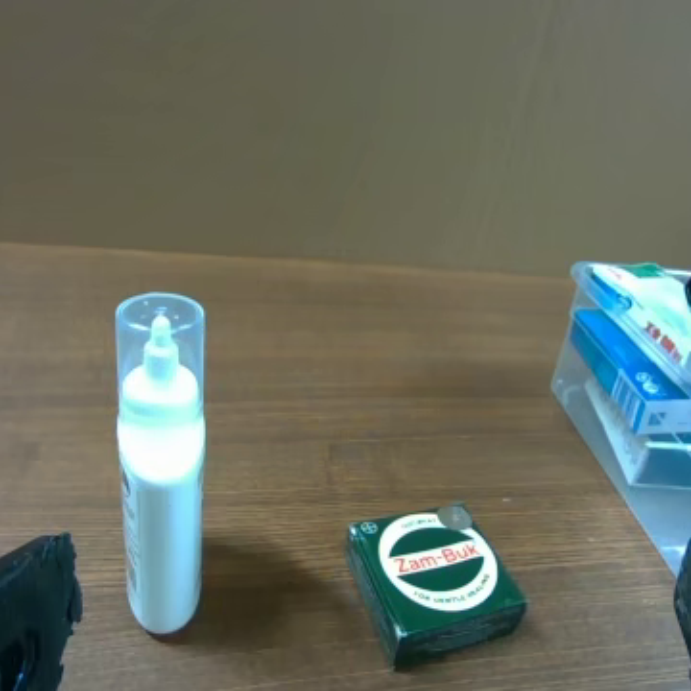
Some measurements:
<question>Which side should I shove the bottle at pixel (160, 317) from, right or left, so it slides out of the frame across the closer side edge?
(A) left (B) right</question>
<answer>(B)</answer>
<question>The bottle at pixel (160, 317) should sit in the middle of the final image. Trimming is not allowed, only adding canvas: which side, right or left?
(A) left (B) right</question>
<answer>(A)</answer>
